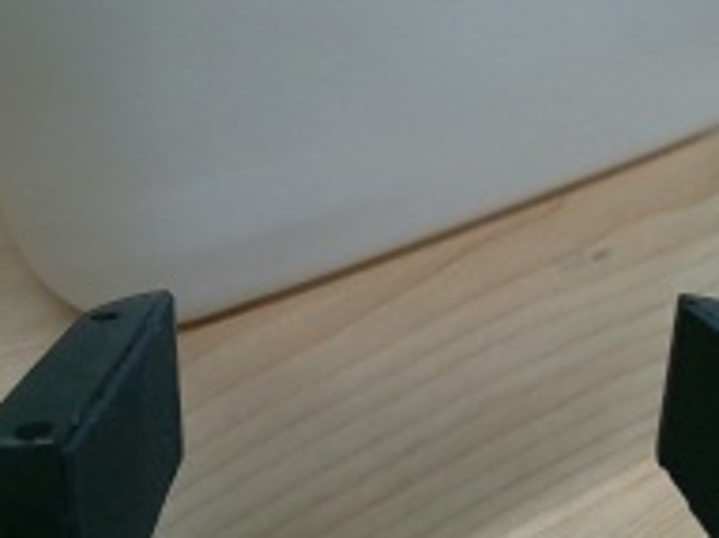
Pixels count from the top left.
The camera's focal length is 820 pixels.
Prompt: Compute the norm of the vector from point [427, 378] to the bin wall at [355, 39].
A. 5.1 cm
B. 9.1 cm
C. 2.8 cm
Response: B.

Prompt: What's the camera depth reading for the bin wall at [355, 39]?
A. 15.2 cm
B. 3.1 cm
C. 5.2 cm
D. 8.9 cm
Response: A.

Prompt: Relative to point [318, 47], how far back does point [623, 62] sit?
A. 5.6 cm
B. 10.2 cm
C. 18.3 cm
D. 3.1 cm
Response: A.

